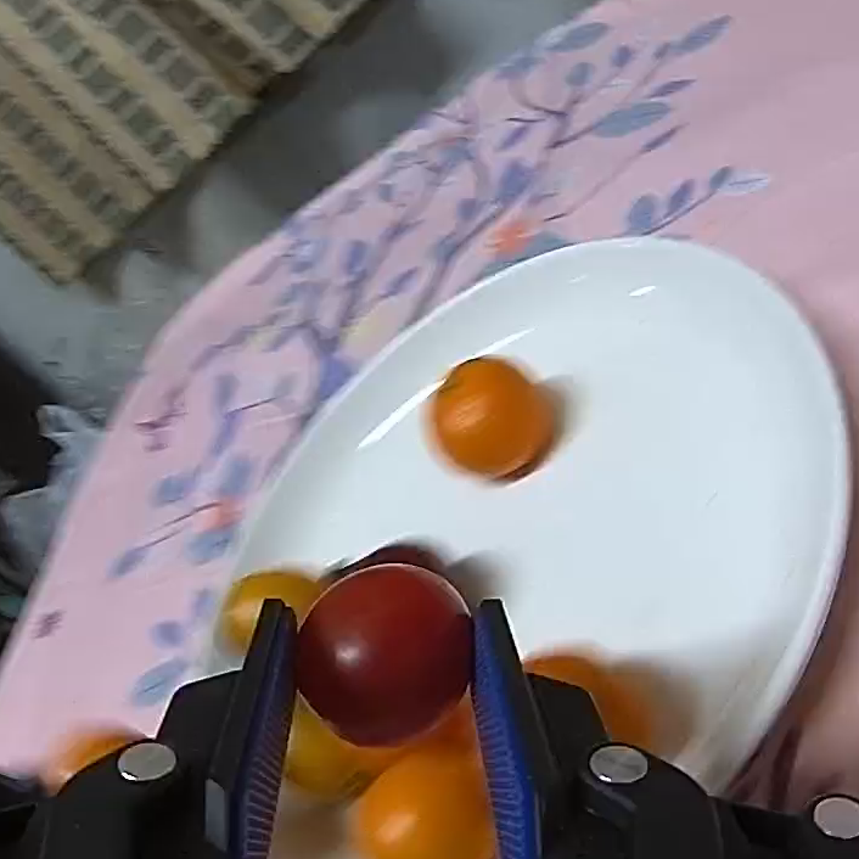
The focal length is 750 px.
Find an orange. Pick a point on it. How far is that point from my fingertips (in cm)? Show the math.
Where the fingertips would meet: at (389, 640), depth ≈ 12.9 cm
Orange: at (489, 414), depth ≈ 25.9 cm
Ahead = object depth - fingertip depth = 25.9 - 12.9 = 13.0 cm
Right of the fingertips ≈ 3.6 cm
Down from the fingertips ≈ -4.3 cm
Straight-line distance = √(ahead² + right² + down²) = √(13.0² + 3.6² + (-4.3)²) = 14.2 cm
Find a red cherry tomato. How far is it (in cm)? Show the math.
Location: (388, 639)
Edge pixels: (322, 715), (451, 586)
Size in the image = √((451 - 322)² + (715 - 586)²) = 182 px
Physical size ≈ 2.9 cm
Depth = focal length · physical size / size in the image = 750 · 2.9 / 182 = 12.0 cm
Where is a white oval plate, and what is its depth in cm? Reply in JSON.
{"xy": [679, 529], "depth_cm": 20.8}
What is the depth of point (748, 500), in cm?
19.2
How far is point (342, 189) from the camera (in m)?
0.63
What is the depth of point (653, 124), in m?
0.35
